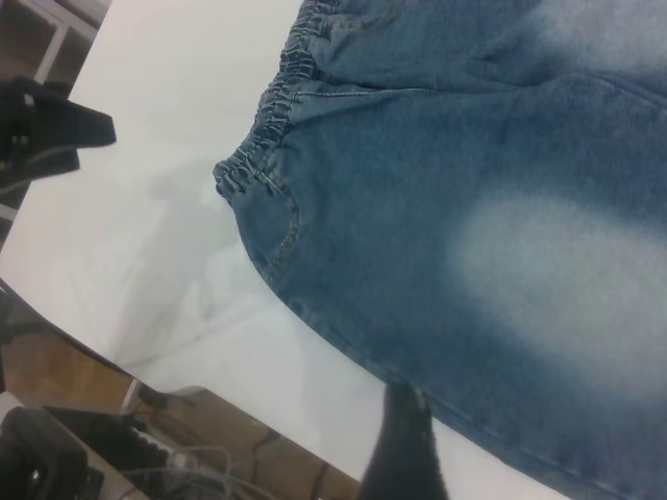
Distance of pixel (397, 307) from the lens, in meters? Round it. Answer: 0.46
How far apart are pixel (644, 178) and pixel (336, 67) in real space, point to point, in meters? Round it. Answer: 0.29
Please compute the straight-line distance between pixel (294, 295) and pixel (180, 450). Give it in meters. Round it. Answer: 1.26
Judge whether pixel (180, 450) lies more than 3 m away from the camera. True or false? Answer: false
